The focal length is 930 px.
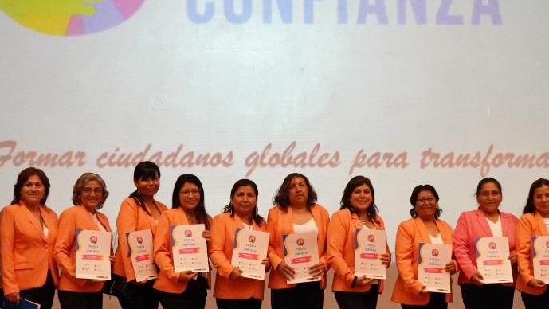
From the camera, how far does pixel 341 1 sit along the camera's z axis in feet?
24.6

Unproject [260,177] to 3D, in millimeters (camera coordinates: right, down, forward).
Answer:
(-109, 186, 7336)

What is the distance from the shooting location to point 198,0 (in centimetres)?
750

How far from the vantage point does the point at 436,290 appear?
4.79 meters

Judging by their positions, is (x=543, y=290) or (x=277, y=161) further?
(x=277, y=161)

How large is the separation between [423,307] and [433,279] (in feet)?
0.68

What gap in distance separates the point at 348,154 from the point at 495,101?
1.28m

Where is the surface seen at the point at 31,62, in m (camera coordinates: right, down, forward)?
(-1.92, -0.73, 7.50)

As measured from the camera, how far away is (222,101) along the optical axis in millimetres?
7419

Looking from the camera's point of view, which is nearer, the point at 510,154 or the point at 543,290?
the point at 543,290

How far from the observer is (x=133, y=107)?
24.4 feet

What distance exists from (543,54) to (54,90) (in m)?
3.95

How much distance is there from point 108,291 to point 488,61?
388cm

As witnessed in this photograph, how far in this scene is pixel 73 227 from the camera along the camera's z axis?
16.1ft

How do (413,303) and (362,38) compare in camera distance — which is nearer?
(413,303)

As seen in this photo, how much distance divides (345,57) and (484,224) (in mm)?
2686

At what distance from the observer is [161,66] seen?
24.5 ft

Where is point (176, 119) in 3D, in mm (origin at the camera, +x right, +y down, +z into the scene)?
(-774, -275, 7429)

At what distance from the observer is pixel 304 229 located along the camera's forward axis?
5.00 meters

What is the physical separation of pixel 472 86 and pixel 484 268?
2857 millimetres

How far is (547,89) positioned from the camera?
24.4ft
